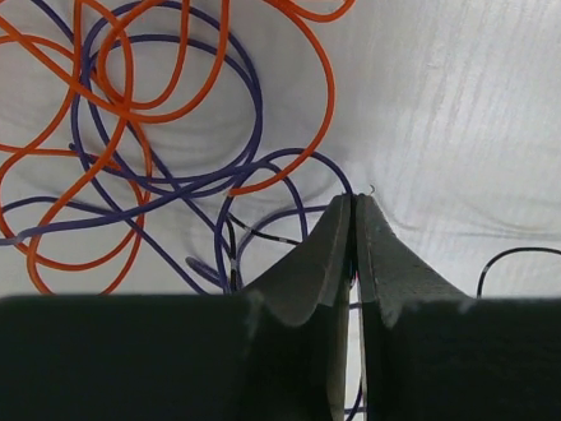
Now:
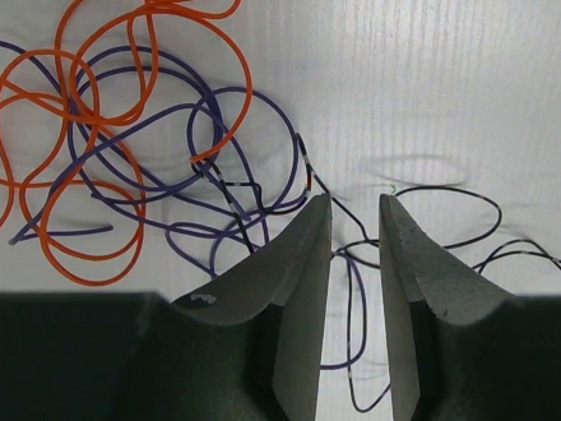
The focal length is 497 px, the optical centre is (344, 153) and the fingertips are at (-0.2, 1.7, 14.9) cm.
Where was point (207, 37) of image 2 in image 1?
[288, 29]
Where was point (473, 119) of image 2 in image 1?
out of view
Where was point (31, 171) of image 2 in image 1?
[18, 137]
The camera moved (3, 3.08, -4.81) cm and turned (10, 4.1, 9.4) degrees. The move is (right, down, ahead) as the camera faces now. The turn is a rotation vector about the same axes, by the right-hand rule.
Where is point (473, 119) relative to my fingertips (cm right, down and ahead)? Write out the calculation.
In image 1: out of view, so can't triangulate
Estimated depth ~ 21.7 cm
Right of the camera = (x - centre x) * depth / focal length = (473 - 344) * 21.7 / 497 = 5.6 cm
Down from the camera = (y - centre y) * depth / focal length = (119 - 153) * 21.7 / 497 = -1.5 cm
Offset = (right, down, depth) - fingertips = (5.6, -1.5, 21.7) - (-0.2, 1.7, 14.9) = (5.8, -3.2, 6.8) cm
Would the fingertips close on that exact spot? no
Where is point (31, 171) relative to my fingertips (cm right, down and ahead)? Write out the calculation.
In image 1: (18, 137)
Lens distortion: small
With the camera's turn undone = (18, 137) rotated by (-10, -4.1, -9.4) degrees = (-33, 286)
Disparity in y = 286 - 171 = 115 px
Pixels from centre = 286 - 153 = 133 px
Depth = (focal length * move down - pixels from centre * move ahead) / disparity = (497 * 3.08 - 133 * (-4.81)) / 115 = (1530.76 - (-639.73)) / 115 = 2170.49 / 115 = 18.9 cm
Right of the camera = (x - centre x) * depth / focal length = (31 - 344) * 18.9 / 497 = -11.9 cm
Down from the camera = (y - centre y) * depth / focal length = (171 - 153) * 18.9 / 497 = 0.7 cm
Offset = (right, down, depth) - fingertips = (-11.9, 0.7, 18.9) - (-0.2, 1.7, 14.9) = (-11.7, -1.0, 4.0) cm
Would the fingertips close on that exact spot? no
